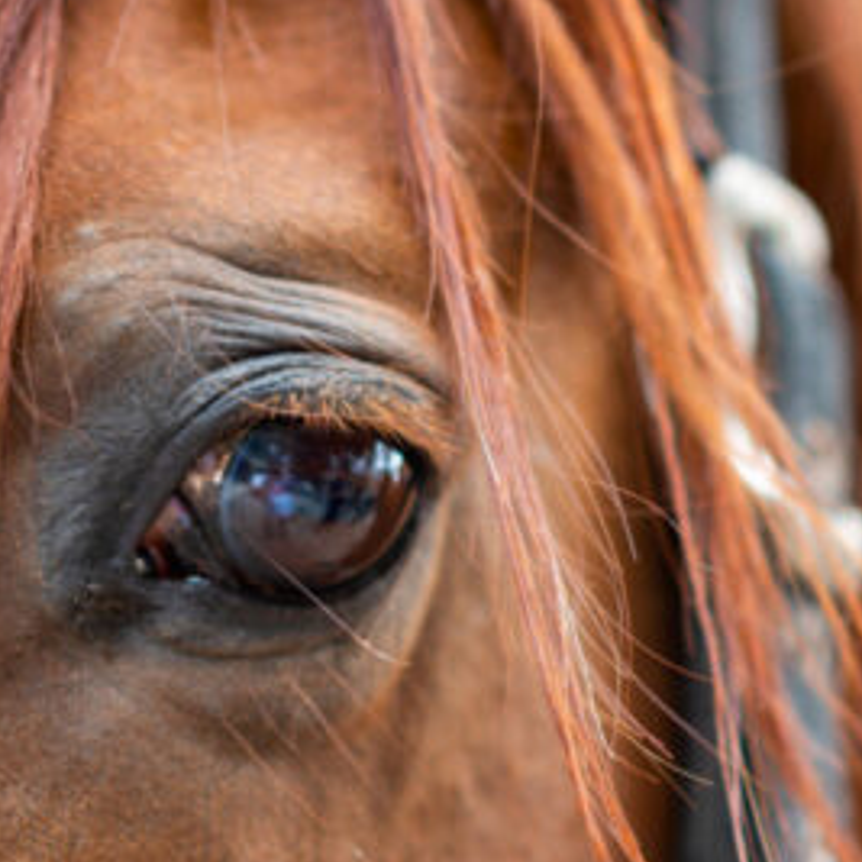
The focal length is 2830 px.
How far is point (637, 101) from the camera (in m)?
0.382
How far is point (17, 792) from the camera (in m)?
0.338
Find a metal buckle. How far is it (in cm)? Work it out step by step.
Location: (808, 256)
Endpoints: (737, 153), (828, 582)
Span in the image = √((828 - 737)² + (582 - 153)²) = 439 px
Real span ≈ 6.3 cm
Depth = focal length × real span / span in the image = 2830 × 6.3 / 439 = 40.6 cm
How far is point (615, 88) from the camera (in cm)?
38.3
